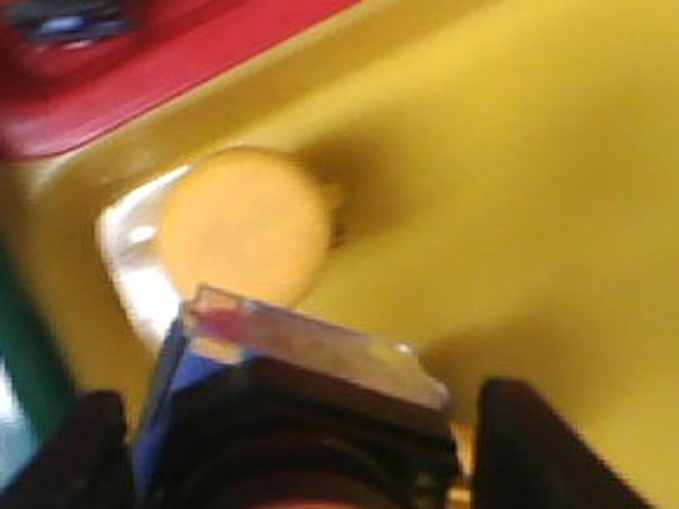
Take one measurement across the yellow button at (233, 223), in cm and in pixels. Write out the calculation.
Actual size ≈ 3.7 cm
Opposite edges: (160, 217), (331, 231)
Size in pixels = √((331 − 160)² + (231 − 217)²) = 172 px
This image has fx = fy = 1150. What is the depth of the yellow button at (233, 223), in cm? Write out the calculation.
Depth = focal length × actual size ÷ size in pixels = 1150 × 3.7 ÷ 172 = 24.7 cm
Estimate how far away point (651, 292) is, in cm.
31.8
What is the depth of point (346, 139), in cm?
32.3
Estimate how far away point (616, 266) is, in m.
0.32
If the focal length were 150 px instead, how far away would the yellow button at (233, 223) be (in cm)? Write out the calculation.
Depth = focal length × actual size ÷ size in pixels = 150 × 3.7 ÷ 172 = 3.2 cm
